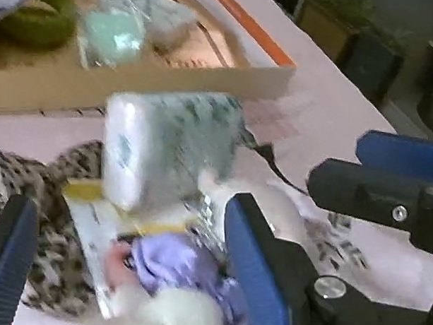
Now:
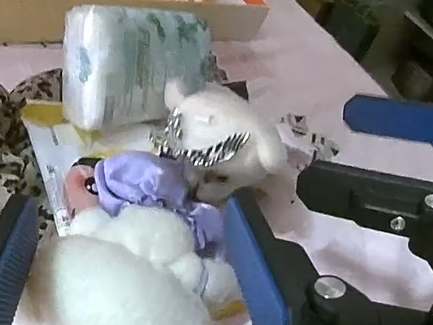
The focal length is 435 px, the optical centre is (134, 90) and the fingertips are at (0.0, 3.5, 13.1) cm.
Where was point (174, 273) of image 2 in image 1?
out of view
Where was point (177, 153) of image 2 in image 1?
[210, 241]
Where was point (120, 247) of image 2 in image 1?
out of view
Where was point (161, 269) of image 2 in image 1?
out of view
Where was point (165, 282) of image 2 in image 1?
out of view
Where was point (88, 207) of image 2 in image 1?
[127, 282]
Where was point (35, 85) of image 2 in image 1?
[74, 161]
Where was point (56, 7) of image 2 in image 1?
[91, 77]
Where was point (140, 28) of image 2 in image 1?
[177, 117]
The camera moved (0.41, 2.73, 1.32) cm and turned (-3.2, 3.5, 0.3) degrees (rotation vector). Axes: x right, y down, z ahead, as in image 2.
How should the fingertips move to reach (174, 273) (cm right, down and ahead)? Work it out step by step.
Same point in image 1: out of view, so can't triangulate
Depth: about 11.8 cm
Right of the camera: about 1.1 cm
Down from the camera: about 5.3 cm
From the fingertips = (right, down, depth) - fingertips = (1.1, 5.3, 11.8) - (0.0, 3.5, 13.1) = (1.1, 1.8, -1.3) cm
Is that point where the fingertips would close? maybe
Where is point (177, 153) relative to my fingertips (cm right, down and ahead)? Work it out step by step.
Same point in image 1: (210, 241)
Lens distortion: too large to triangulate
Depth: about 16.0 cm
Right of the camera = (x - centre x) * depth / focal length = (177 - 134) * 16.0 / 435 = 1.6 cm
Down from the camera = (y - centre y) * depth / focal length = (153 - 90) * 16.0 / 435 = 2.3 cm
From the fingertips = (right, down, depth) - fingertips = (1.6, 2.3, 16.0) - (0.0, 3.5, 13.1) = (1.6, -1.2, 2.9) cm
Is that point where the fingertips would close? no
